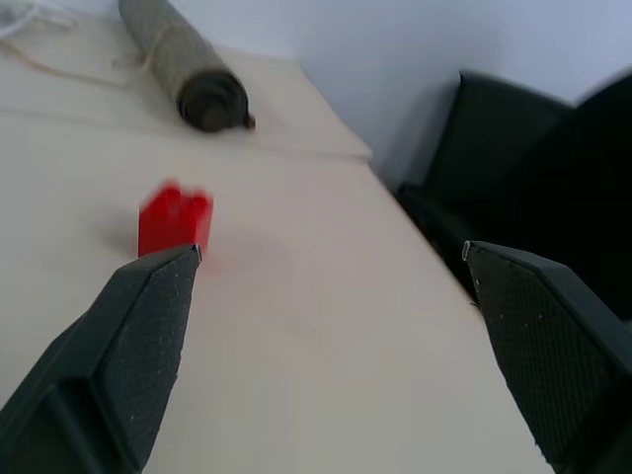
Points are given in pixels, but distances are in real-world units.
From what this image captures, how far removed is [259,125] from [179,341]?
42.4cm

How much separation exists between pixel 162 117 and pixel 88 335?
16.42 inches

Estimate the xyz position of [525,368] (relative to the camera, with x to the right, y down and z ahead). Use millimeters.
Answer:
(42, 26, 75)

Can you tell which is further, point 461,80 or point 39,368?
point 461,80

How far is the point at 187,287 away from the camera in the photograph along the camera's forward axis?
0.303 ft

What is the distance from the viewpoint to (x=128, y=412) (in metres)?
0.063

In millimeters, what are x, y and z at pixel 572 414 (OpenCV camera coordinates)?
(43, 29, 63)

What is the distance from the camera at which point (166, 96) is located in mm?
466

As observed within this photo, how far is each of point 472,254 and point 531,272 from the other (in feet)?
0.080

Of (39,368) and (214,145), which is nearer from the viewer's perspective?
(39,368)

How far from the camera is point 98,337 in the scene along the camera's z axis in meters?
0.059

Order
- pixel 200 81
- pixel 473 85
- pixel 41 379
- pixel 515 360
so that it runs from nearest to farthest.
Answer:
pixel 41 379 → pixel 515 360 → pixel 200 81 → pixel 473 85

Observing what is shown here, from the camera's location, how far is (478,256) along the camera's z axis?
0.096 metres

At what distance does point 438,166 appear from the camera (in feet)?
2.805

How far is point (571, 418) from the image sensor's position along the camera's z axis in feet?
0.207

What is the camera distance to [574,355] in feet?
0.205

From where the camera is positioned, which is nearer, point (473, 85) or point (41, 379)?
point (41, 379)

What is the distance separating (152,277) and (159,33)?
20.64 inches

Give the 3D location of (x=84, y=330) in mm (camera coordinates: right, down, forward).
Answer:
(-35, 15, 61)

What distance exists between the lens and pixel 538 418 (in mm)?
71

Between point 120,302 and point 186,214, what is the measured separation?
161 millimetres

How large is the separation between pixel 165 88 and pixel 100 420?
43.9 cm

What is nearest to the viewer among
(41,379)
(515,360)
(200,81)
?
(41,379)
